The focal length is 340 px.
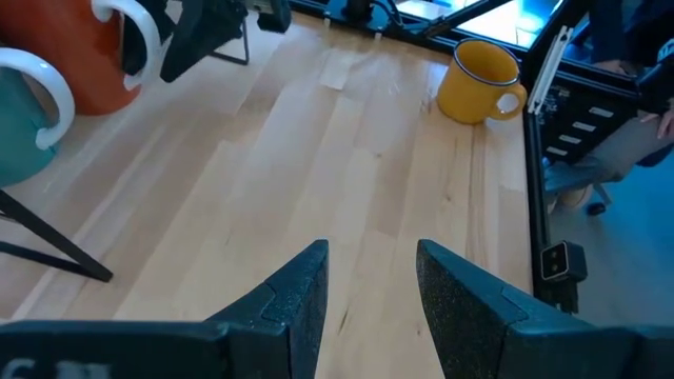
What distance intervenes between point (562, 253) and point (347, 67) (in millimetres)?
459

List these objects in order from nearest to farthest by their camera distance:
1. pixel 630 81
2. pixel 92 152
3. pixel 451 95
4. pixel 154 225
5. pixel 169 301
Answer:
pixel 169 301, pixel 154 225, pixel 92 152, pixel 451 95, pixel 630 81

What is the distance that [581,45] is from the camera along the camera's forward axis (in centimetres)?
128.7

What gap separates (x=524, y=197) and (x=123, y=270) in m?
0.564

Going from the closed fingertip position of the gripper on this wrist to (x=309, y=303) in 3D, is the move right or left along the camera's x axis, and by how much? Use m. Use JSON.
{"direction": "left", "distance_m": 0.017}

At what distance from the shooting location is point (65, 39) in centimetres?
25.5

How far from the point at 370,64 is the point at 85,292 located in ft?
1.846

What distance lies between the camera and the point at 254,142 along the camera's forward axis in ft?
1.682

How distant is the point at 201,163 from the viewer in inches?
18.93

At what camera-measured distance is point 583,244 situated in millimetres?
1540

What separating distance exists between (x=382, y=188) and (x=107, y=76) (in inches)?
13.75

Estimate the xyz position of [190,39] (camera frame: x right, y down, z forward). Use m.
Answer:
(-0.122, -0.125, 0.276)

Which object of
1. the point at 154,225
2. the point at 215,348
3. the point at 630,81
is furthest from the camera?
the point at 630,81

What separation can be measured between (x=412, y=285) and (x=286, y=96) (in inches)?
14.30

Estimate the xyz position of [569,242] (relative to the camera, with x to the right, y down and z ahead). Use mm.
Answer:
(289, 63, 426)

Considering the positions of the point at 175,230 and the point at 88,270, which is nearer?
the point at 88,270

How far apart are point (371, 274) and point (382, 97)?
32.6 cm

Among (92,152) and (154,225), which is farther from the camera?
(92,152)

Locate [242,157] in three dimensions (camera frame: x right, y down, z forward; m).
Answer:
(-0.142, -0.052, 0.496)

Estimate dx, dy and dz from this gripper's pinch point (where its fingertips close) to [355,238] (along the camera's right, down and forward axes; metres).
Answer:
(0.010, 0.041, 0.343)

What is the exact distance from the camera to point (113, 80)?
0.294m

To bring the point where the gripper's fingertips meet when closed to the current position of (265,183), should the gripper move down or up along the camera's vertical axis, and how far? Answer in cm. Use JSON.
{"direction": "up", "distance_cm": 3.2}

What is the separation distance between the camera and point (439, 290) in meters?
0.086

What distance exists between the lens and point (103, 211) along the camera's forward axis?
1.392ft

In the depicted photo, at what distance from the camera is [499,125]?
0.610 metres

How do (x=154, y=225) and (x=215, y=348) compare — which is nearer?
(x=215, y=348)

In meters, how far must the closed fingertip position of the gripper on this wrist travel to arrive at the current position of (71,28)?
0.292
